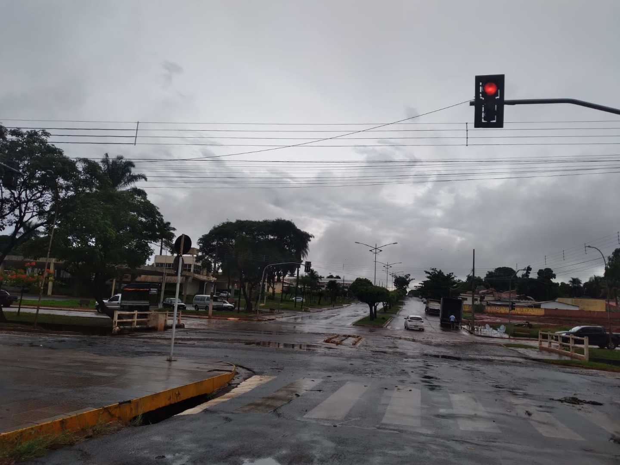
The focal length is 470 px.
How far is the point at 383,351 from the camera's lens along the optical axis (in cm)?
2059

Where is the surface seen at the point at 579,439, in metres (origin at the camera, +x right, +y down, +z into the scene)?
(4.00, 3.07, 7.02)

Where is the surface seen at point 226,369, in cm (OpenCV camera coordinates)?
(-204, 336, 1158)

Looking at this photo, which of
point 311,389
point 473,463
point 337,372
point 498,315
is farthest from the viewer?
point 498,315

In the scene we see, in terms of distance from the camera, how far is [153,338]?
21.7 metres

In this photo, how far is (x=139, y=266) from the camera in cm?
3284

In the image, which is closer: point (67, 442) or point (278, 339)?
point (67, 442)

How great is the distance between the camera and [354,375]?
12750 mm

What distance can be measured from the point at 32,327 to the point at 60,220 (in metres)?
6.13

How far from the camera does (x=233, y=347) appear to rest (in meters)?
18.8

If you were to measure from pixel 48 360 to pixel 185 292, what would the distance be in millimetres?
60709

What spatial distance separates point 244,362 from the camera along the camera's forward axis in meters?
14.5

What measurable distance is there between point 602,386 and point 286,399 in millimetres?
10242

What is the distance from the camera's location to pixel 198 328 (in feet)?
98.6

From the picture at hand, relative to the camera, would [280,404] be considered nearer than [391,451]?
No

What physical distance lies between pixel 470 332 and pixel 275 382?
37903 mm

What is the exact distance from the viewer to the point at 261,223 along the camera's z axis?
78.2 metres

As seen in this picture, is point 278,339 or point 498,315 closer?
point 278,339

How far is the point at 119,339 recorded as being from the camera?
65.2 feet

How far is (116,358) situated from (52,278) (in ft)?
63.1

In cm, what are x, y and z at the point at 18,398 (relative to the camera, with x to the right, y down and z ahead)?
(-431, 246, 699)

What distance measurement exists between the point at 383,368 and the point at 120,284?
4968cm

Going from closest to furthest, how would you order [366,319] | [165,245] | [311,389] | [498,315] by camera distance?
1. [311,389]
2. [165,245]
3. [366,319]
4. [498,315]
